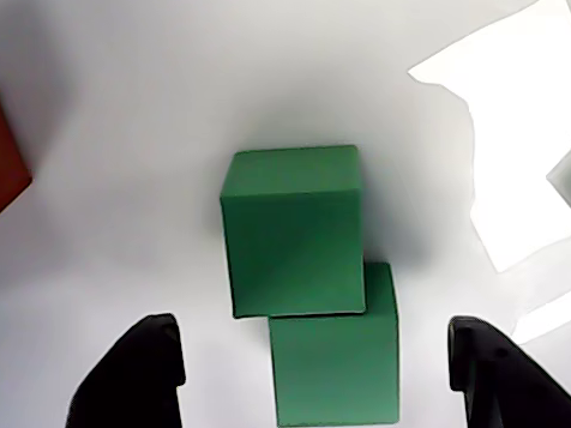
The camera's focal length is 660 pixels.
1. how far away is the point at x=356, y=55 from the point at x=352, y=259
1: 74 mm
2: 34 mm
2
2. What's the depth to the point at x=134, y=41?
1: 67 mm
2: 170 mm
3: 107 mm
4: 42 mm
3
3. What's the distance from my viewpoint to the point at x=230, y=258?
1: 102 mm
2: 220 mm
1
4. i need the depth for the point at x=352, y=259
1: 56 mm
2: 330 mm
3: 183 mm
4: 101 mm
4
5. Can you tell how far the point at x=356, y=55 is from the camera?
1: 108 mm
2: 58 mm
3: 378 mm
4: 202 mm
1
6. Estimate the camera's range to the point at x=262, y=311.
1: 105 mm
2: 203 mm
1
